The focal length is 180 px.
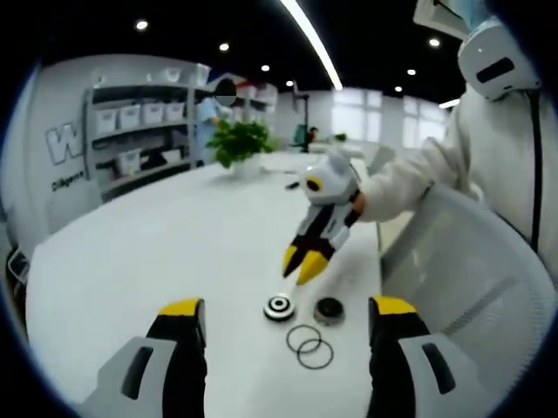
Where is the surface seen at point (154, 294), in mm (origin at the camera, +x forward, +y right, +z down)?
(239, -221, 138)

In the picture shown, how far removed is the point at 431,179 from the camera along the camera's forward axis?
10.67 inches

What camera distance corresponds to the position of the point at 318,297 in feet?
0.857

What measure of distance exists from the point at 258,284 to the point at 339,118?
16.522 feet

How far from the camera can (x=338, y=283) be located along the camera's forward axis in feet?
0.936

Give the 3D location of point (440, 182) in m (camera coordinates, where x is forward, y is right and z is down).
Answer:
(0.262, 0.305, -0.062)

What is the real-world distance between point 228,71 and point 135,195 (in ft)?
11.746

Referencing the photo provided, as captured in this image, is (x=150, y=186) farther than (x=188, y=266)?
Yes

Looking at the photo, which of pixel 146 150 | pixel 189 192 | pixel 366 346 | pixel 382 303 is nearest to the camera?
pixel 382 303

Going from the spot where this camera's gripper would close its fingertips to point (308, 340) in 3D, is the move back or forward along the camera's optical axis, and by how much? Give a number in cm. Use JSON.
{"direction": "forward", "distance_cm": 7.8}

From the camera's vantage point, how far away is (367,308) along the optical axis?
0.759 feet

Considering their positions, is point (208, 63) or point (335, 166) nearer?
point (335, 166)

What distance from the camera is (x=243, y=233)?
0.433 m

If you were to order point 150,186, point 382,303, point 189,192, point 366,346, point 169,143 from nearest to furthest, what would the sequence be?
point 382,303 → point 366,346 → point 189,192 → point 150,186 → point 169,143

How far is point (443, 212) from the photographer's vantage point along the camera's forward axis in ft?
0.720

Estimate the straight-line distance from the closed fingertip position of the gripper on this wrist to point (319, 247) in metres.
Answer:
0.133

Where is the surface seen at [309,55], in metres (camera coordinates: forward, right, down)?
(3.024, 0.568, -3.591)

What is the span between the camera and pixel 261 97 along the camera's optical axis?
3618 millimetres

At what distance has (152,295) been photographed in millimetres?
236

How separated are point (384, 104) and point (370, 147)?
4.636 feet

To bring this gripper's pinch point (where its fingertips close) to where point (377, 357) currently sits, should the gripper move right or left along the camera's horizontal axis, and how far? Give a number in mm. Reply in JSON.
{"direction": "right", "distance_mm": 42}

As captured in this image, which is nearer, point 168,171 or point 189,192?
point 189,192

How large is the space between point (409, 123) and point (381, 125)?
0.829 m

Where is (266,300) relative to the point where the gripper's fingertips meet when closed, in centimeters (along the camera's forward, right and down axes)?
(14.0, -3.0, 7.1)

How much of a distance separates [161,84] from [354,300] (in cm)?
257.5

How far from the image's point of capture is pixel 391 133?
153.55 inches

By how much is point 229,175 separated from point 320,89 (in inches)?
186.23
